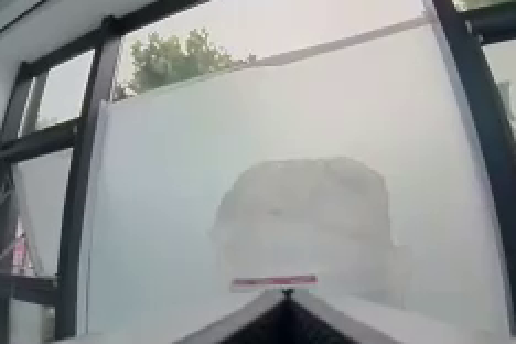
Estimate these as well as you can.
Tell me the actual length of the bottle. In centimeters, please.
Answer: I make the bottle about 25.1 cm.
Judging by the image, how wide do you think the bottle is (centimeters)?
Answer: Roughly 14.8 cm.
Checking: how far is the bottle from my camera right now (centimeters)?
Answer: Approximately 41.1 cm.
